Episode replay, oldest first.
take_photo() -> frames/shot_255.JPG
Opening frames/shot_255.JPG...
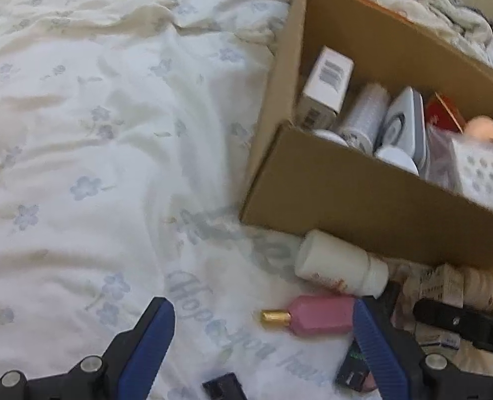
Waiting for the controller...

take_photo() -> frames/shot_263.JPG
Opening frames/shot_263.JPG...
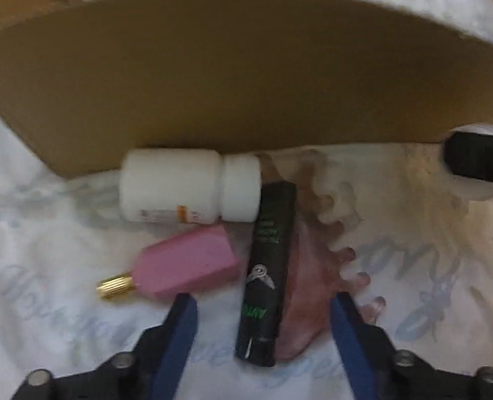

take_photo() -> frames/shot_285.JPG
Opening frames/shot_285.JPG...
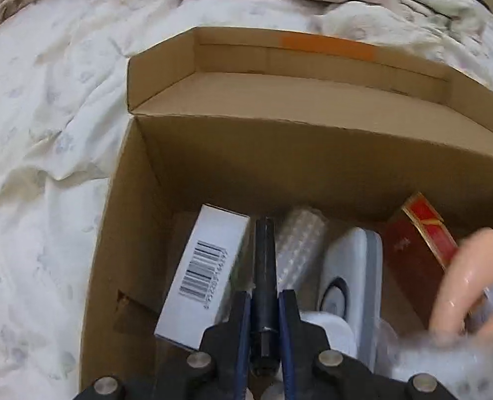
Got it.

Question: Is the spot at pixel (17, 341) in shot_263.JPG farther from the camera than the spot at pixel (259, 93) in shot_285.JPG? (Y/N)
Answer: N

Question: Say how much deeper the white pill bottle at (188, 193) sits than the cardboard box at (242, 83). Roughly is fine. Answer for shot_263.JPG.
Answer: 2 cm

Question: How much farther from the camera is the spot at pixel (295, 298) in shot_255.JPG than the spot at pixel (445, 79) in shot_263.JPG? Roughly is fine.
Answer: 8 cm

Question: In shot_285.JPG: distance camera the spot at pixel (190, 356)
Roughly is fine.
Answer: 8 cm

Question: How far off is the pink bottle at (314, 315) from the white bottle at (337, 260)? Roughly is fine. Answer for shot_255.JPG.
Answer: 4 cm

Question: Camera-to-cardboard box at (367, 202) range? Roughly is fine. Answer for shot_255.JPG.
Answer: 15 cm

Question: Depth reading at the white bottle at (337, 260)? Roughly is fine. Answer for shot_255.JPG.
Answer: 18 cm

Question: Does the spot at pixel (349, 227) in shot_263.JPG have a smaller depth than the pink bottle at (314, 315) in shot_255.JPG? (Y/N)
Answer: Y

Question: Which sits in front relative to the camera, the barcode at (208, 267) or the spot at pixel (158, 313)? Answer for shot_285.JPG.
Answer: the barcode at (208, 267)

